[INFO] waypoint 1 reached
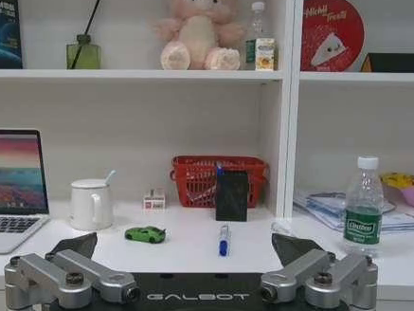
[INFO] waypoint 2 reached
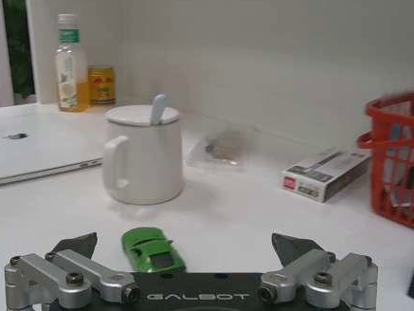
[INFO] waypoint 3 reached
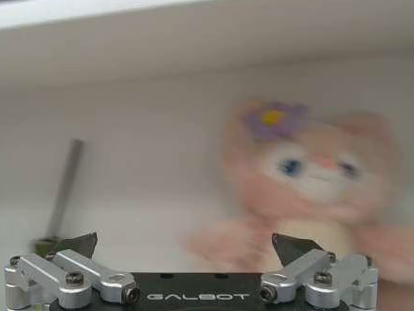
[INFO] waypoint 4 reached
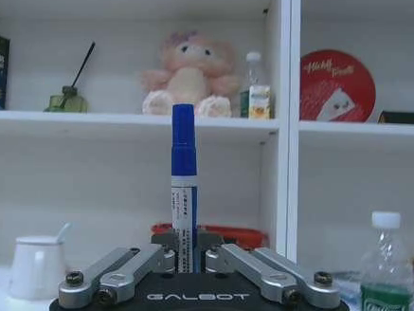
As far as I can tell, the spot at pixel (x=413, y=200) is 90 cm from the camera.
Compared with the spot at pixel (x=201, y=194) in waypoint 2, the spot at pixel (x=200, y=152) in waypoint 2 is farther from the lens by 12 cm.
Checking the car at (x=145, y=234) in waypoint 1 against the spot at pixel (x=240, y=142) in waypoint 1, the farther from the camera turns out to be the spot at pixel (x=240, y=142) in waypoint 1.
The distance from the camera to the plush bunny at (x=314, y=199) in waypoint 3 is 8 cm.
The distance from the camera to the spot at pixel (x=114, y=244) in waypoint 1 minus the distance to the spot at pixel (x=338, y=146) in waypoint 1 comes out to -41 cm.
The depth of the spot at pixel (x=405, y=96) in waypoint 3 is 10 cm.
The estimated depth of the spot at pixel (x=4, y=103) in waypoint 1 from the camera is 98 cm.
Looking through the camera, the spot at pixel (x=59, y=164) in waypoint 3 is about 11 cm away.
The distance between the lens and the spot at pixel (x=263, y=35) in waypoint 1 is 87 cm.
